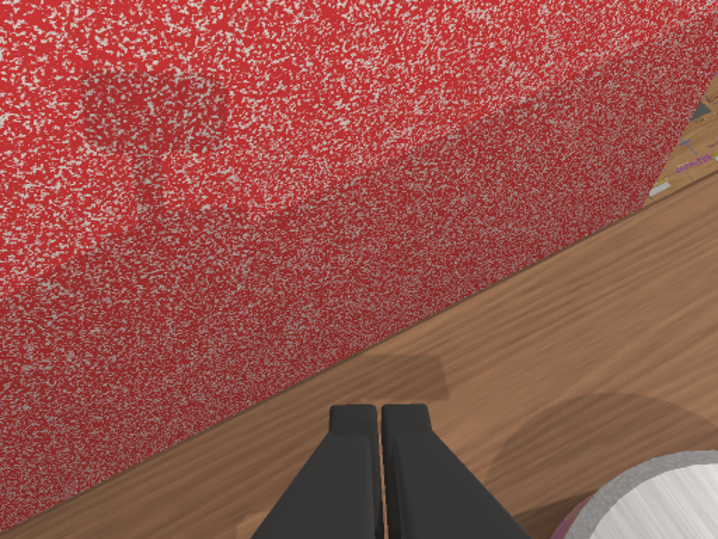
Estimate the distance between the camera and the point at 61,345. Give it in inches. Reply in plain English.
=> About 25.4 inches from the camera.
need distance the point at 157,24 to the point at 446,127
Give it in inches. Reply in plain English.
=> I'd say 12.8 inches.
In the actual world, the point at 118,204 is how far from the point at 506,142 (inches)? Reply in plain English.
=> About 16.8 inches apart.
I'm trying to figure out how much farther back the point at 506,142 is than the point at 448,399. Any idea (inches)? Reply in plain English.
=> The point at 506,142 is 21.2 inches farther back.
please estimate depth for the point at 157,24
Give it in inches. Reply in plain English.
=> The camera is 16.5 inches from the point at 157,24.
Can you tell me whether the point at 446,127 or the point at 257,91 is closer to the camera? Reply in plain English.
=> The point at 257,91 is closer.
